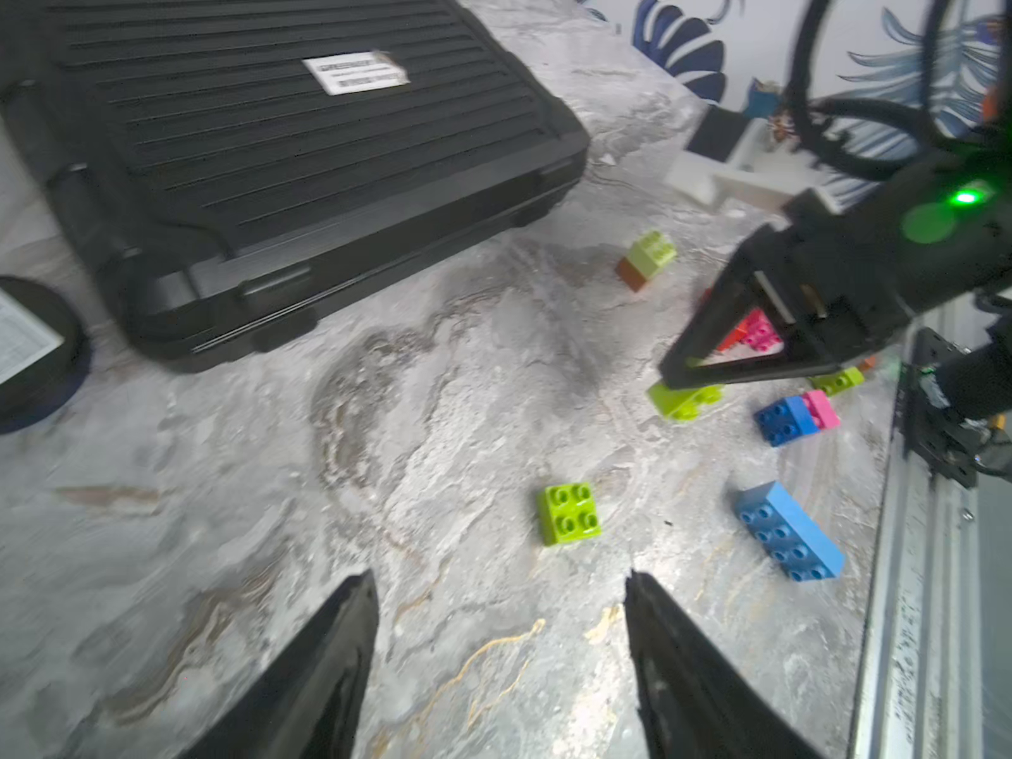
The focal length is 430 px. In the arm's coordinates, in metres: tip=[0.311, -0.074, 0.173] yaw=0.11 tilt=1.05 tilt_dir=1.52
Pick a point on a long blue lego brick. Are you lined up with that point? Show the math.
Long blue lego brick: at (787, 530)
Spot straight below the gripper: (417, 623)
Offset right in the picture ~ 0.244 m
Offset up in the picture ~ 0.053 m
Picture right, in the arm's axes = (cos(yaw), sin(yaw)) = (cos(0.11), sin(0.11)) = (0.994, 0.110)
Picture up, in the arm's axes = (-sin(yaw), cos(yaw)) = (-0.110, 0.994)
Move = offset right * picture right + offset up * picture up = 0.244 * (0.994, 0.110) + 0.053 * (-0.110, 0.994) = (0.237, 0.080) m
New position = tip + move = (0.311, -0.074) + (0.237, 0.080) = (0.548, 0.006) m
Length of the move = sqrt(0.237**2 + 0.080**2) = 0.250 m
Lined up (within 0.02 m)? 0.250 >= 0.02, so no
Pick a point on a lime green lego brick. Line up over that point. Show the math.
Lime green lego brick: at (563, 501)
Spot straight below the gripper: (417, 623)
Offset right in the picture ~ 0.080 m
Offset up in the picture ~ 0.062 m
Picture right, in the arm's axes = (cos(yaw), sin(yaw)) = (cos(0.11), sin(0.11)) = (0.994, 0.110)
Picture up, in the arm's axes = (-sin(yaw), cos(yaw)) = (-0.110, 0.994)
Move = offset right * picture right + offset up * picture up = 0.080 * (0.994, 0.110) + 0.062 * (-0.110, 0.994) = (0.073, 0.070) m
New position = tip + move = (0.311, -0.074) + (0.073, 0.070) = (0.384, -0.004) m
Length of the move = sqrt(0.073**2 + 0.070**2) = 0.101 m
Already lined up (within 0.02 m)? 0.101 >= 0.02, so no
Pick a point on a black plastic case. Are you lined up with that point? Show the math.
Black plastic case: at (247, 198)
Spot straight below the gripper: (417, 623)
Offset right in the picture ~ -0.120 m
Offset up in the picture ~ 0.181 m
Picture right, in the arm's axes = (cos(yaw), sin(yaw)) = (cos(0.11), sin(0.11)) = (0.994, 0.110)
Picture up, in the arm's axes = (-sin(yaw), cos(yaw)) = (-0.110, 0.994)
Move = offset right * picture right + offset up * picture up = -0.120 * (0.994, 0.110) + 0.181 * (-0.110, 0.994) = (-0.139, 0.167) m
New position = tip + move = (0.311, -0.074) + (-0.139, 0.167) = (0.172, 0.093) m
Length of the move = sqrt((-0.139)**2 + 0.167**2) = 0.217 m
Lined up (within 0.02 m)? 0.217 >= 0.02, so no
